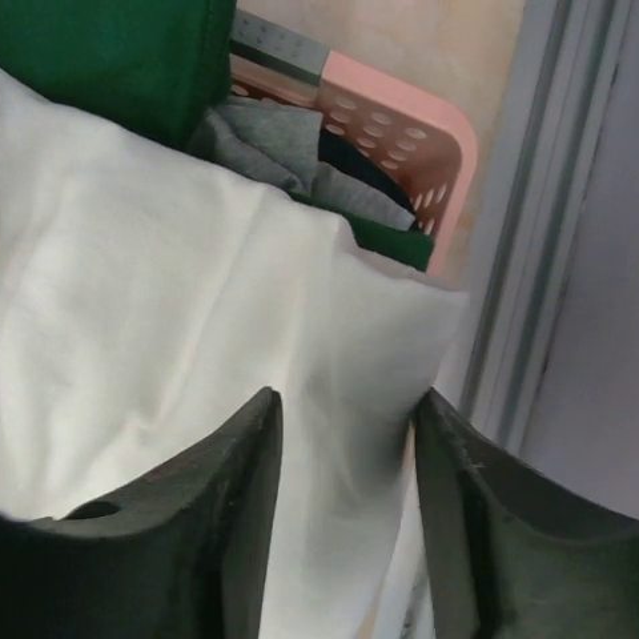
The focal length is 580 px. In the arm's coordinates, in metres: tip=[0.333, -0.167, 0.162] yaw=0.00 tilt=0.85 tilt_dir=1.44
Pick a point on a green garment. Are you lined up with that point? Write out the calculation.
Green garment: pixel (121, 59)
Where the gripper would land if lowered straight down: (348, 402)
Offset right in the picture ≈ -0.064 m
Offset up in the picture ≈ 0.097 m
Picture right, in the arm's axes = (cos(yaw), sin(yaw)) = (cos(0.00), sin(0.00)) = (1.000, 0.000)
Picture up, in the arm's axes = (-sin(yaw), cos(yaw)) = (0.000, 1.000)
Move = offset right · picture right + offset up · picture up = -0.064 · (1.000, 0.000) + 0.097 · (0.000, 1.000) = (-0.064, 0.097) m
New position = tip + move = (0.333, -0.167) + (-0.064, 0.097) = (0.269, -0.070) m
Length of the move = √((-0.064)² + 0.097²) = 0.116 m
Lined up (within 0.02 m)? 0.116 ≥ 0.02, so no
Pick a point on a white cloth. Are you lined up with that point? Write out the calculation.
White cloth: pixel (63, 286)
Where the gripper would land if lowered straight down: (348, 402)
Offset right in the picture ≈ -0.076 m
Offset up in the picture ≈ 0.029 m
Picture right, in the arm's axes = (cos(yaw), sin(yaw)) = (cos(0.00), sin(0.00)) = (1.000, 0.000)
Picture up, in the arm's axes = (-sin(yaw), cos(yaw)) = (0.000, 1.000)
Move = offset right · picture right + offset up · picture up = -0.076 · (1.000, 0.000) + 0.029 · (0.000, 1.000) = (-0.076, 0.029) m
New position = tip + move = (0.333, -0.167) + (-0.076, 0.029) = (0.257, -0.138) m
Length of the move = √((-0.076)² + 0.029²) = 0.081 m
Lined up (within 0.02 m)? 0.081 ≥ 0.02, so no
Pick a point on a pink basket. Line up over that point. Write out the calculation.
Pink basket: pixel (408, 129)
Where the gripper would land if lowered straight down: (348, 402)
Offset right in the picture ≈ 0.033 m
Offset up in the picture ≈ 0.094 m
Picture right, in the arm's axes = (cos(yaw), sin(yaw)) = (cos(0.00), sin(0.00)) = (1.000, 0.000)
Picture up, in the arm's axes = (-sin(yaw), cos(yaw)) = (0.000, 1.000)
Move = offset right · picture right + offset up · picture up = 0.033 · (1.000, 0.000) + 0.094 · (0.000, 1.000) = (0.033, 0.094) m
New position = tip + move = (0.333, -0.167) + (0.033, 0.094) = (0.366, -0.073) m
Length of the move = √(0.033² + 0.094²) = 0.100 m
Already lined up (within 0.02 m)? 0.100 ≥ 0.02, so no
